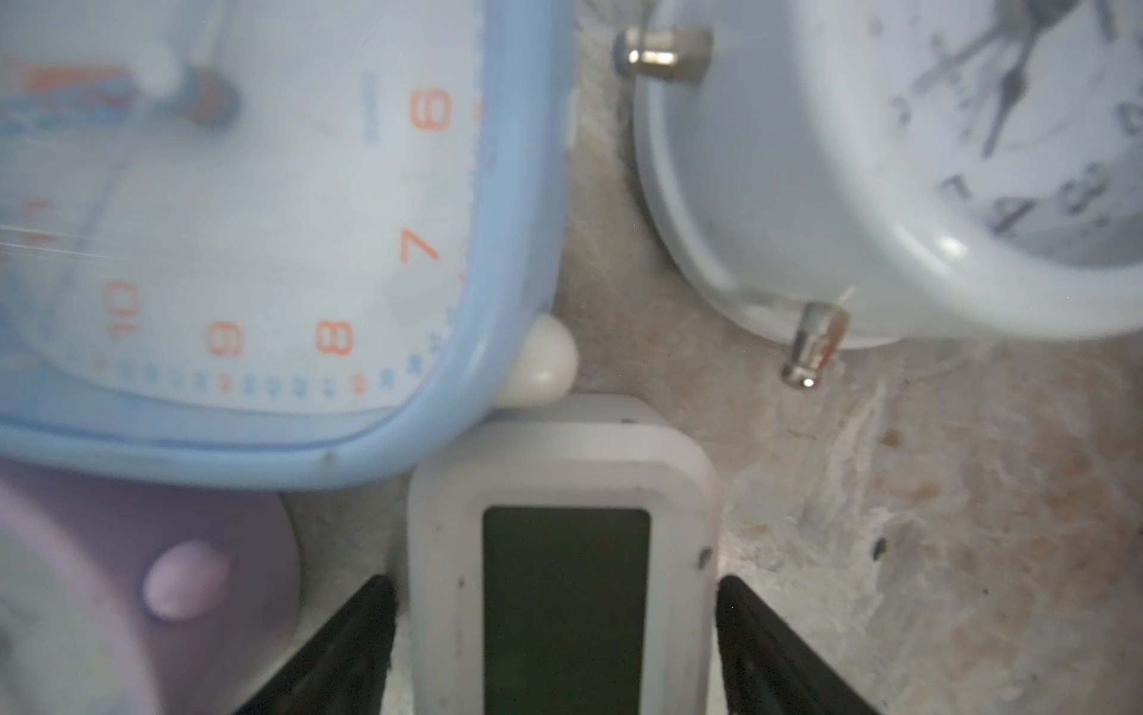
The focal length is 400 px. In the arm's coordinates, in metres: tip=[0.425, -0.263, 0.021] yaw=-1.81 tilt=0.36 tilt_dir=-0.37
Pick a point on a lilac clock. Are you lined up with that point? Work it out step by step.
Lilac clock: at (93, 588)
Going straight down, the gripper lands at: (564, 589)
Offset right in the picture ≈ -0.069 m
Offset up in the picture ≈ 0.023 m
Picture right, in the arm's axes = (cos(yaw), sin(yaw)) = (cos(-1.81), sin(-1.81)) = (-0.237, -0.972)
Picture up, in the arm's axes = (-sin(yaw), cos(yaw)) = (0.972, -0.237)
Move = offset right × picture right + offset up × picture up = -0.069 × (-0.237, -0.972) + 0.023 × (0.972, -0.237) = (0.039, 0.062) m
Goal = tip + move = (0.425, -0.263) + (0.039, 0.062) = (0.464, -0.201) m
Distance to move = √(0.039² + 0.062²) = 0.073 m
Lined up (within 0.02 m)? 0.073 ≥ 0.02, so no
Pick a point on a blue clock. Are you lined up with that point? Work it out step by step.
Blue clock: at (246, 215)
Going straight down, the gripper lands at: (564, 589)
Offset right in the picture ≈ -0.043 m
Offset up in the picture ≈ 0.073 m
Picture right, in the arm's axes = (cos(yaw), sin(yaw)) = (cos(-1.81), sin(-1.81)) = (-0.237, -0.972)
Picture up, in the arm's axes = (-sin(yaw), cos(yaw)) = (0.972, -0.237)
Move = offset right × picture right + offset up × picture up = -0.043 × (-0.237, -0.972) + 0.073 × (0.972, -0.237) = (0.081, 0.024) m
Goal = tip + move = (0.425, -0.263) + (0.081, 0.024) = (0.506, -0.239) m
Distance to move = √(0.081² + 0.024²) = 0.084 m
Lined up (within 0.02 m)? 0.084 ≥ 0.02, so no
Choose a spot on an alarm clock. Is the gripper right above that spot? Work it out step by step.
Alarm clock: at (562, 557)
Going straight down, the gripper lands at: (564, 589)
Offset right in the picture ≈ -0.001 m
Offset up in the picture ≈ 0.022 m
Picture right, in the arm's axes = (cos(yaw), sin(yaw)) = (cos(-1.81), sin(-1.81)) = (-0.237, -0.972)
Picture up, in the arm's axes = (-sin(yaw), cos(yaw)) = (0.972, -0.237)
Move = offset right × picture right + offset up × picture up = -0.001 × (-0.237, -0.972) + 0.022 × (0.972, -0.237) = (0.022, -0.004) m
Goal = tip + move = (0.425, -0.263) + (0.022, -0.004) = (0.447, -0.267) m
Distance to move = √(0.022² + (-0.004)²) = 0.022 m
Lined up (within 0.02 m)? 0.022 ≥ 0.02, so no
